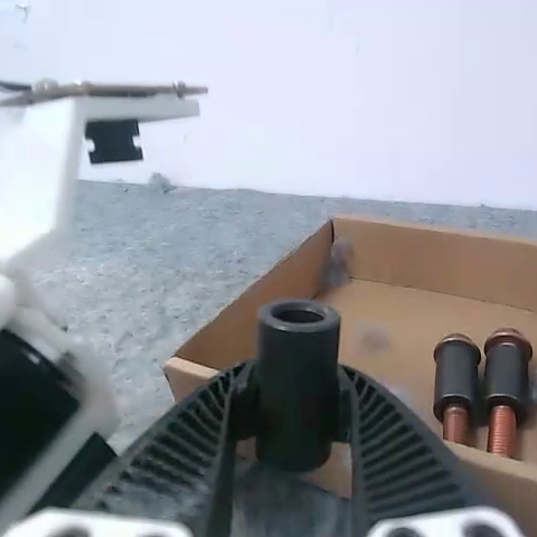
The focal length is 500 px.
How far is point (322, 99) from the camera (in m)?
0.41
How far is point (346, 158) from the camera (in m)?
0.43
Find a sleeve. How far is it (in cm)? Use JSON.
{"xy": [297, 379], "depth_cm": 10.8}
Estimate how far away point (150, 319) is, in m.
0.29
